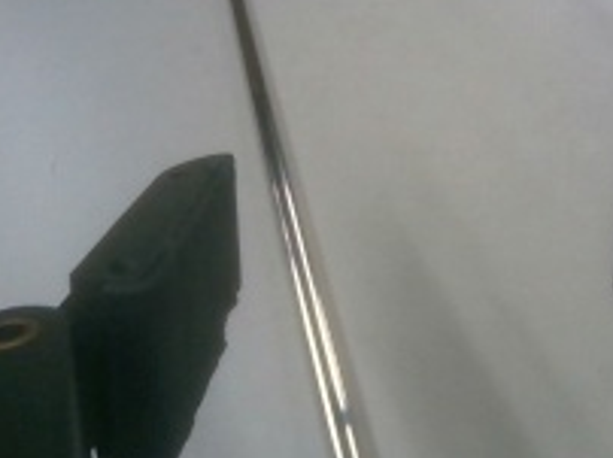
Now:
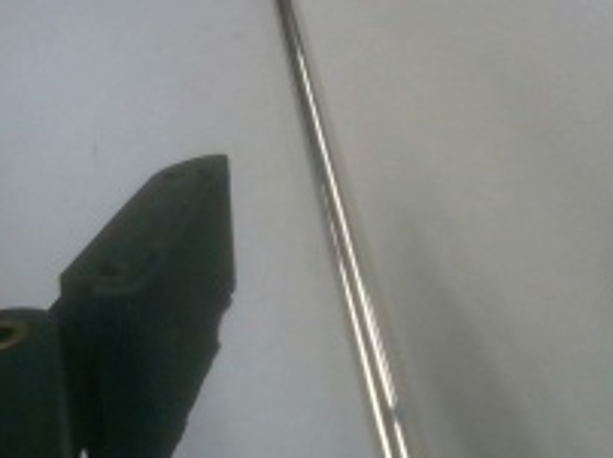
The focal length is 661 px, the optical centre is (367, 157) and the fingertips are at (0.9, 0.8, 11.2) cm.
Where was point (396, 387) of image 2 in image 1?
[347, 392]
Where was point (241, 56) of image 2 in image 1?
[199, 69]
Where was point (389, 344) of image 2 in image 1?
[342, 351]
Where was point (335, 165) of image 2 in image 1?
[290, 177]
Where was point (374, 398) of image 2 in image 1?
[328, 406]
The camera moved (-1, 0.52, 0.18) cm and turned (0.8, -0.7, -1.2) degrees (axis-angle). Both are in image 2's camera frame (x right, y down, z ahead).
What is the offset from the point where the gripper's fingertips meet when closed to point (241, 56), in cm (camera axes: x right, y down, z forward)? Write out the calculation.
In image 1: (199, 69)
Lens distortion: small
Without the rotation = (199, 69) rotated by (-0.8, 0.7, 1.2) degrees = (210, 75)
Shift in x = 210 - 241 = -31 px
Pixels from centre = 210 - 367 = -157 px
Depth = (focal length * move right - pixels from centre * move ahead) / shift = (661 * (-1) - (-157) * 0.18) / (-31) = (-661 - (-28.26)) / (-31) = -632.74 / (-31) = 20.4 cm
Right of the camera = (x - centre x) * depth / focal length = (241 - 367) * 20.4 / 661 = -3.9 cm
Down from the camera = (y - centre y) * depth / focal length = (56 - 157) * 20.4 / 661 = -3.1 cm
From the fingertips = (right, down, depth) - fingertips = (-3.9, -3.1, 20.4) - (0.9, 0.8, 11.2) = (-4.8, -3.9, 9.2) cm
Would closing now pinch that exact spot? no
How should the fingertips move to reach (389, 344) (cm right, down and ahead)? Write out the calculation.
In image 1: (342, 351)
Lens distortion: small
Without the rotation = (342, 351) rotated by (-0.8, 0.7, 1.2) degrees = (346, 360)
Shift in x = 346 - 389 = -43 px
Pixels from centre = 346 - 367 = -21 px
Depth = (focal length * move right - pixels from centre * move ahead) / shift = (661 * (-1) - (-21) * 0.18) / (-43) = (-661 - (-3.78)) / (-43) = -657.22 / (-43) = 15.3 cm
Right of the camera = (x - centre x) * depth / focal length = (389 - 367) * 15.3 / 661 = 0.5 cm
Down from the camera = (y - centre y) * depth / focal length = (344 - 157) * 15.3 / 661 = 4.3 cm
From the fingertips = (right, down, depth) - fingertips = (0.5, 4.3, 15.3) - (0.9, 0.8, 11.2) = (-0.4, 3.5, 4.1) cm
Would closing now pinch that exact spot? no
